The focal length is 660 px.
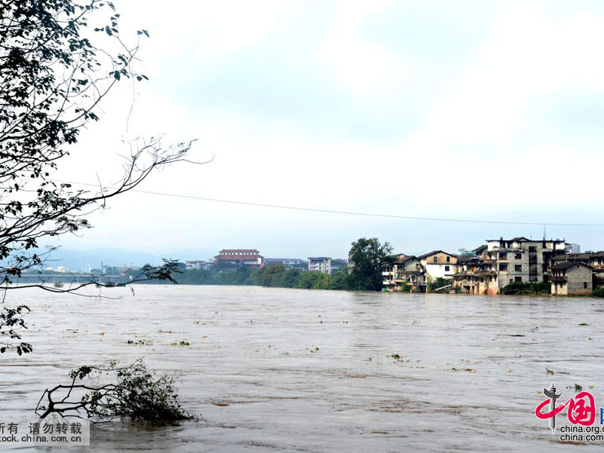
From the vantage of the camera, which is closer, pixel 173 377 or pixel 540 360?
pixel 173 377

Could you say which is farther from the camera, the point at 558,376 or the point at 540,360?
the point at 540,360

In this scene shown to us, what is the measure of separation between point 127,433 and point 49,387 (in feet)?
16.4

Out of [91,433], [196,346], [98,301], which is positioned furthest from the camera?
[98,301]

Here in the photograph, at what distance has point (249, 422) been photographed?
11805 millimetres

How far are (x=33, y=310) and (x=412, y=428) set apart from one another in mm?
47647

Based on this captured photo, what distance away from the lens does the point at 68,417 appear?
38.9ft

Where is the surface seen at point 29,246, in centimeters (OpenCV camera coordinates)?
(-329, 25, 792)

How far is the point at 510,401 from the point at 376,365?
19.3ft

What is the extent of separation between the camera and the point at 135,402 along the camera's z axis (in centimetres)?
1159

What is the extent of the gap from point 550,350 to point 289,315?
81.1 feet

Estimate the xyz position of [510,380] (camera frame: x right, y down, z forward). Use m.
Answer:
(5.34, 3.95, 17.07)

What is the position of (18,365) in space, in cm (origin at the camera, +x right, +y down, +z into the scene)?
(-809, 398, 1871)

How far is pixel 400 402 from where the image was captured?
542 inches

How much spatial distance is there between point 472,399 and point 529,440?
11.4ft

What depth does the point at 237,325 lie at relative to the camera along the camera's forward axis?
1426 inches

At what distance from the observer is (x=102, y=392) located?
13899mm

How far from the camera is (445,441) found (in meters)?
10.6

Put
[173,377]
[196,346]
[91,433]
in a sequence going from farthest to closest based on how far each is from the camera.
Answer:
[196,346] → [173,377] → [91,433]

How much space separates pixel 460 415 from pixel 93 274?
7.67 m

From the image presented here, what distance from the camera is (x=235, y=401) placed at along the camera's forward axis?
13688 millimetres

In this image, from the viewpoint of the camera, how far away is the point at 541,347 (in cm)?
2549

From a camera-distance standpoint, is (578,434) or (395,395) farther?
(395,395)
